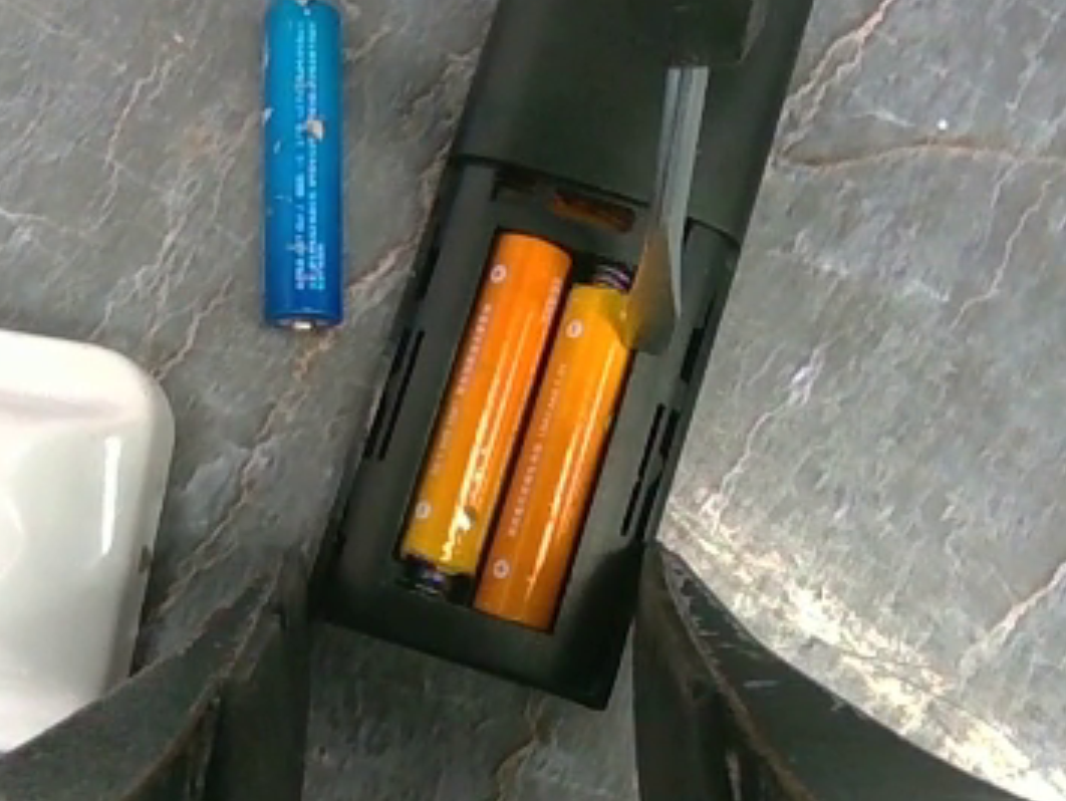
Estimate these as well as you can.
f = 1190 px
Query: To wedge a folded napkin into the gap between the blue battery seen at (299, 28) and the orange battery seen at (480, 426), which side of the blue battery seen at (299, 28) should it go against, from the camera's view: left or right?
Result: Right
Query: Would a robot be mistaken if it reported that the blue battery seen at (299, 28) appears left of the orange battery seen at (480, 426) in the camera image?
Result: No
Query: If detections are sorted by top-left-origin y in descending order, which comes first, the blue battery seen at (299, 28) or the orange battery seen at (480, 426)?
Result: The orange battery
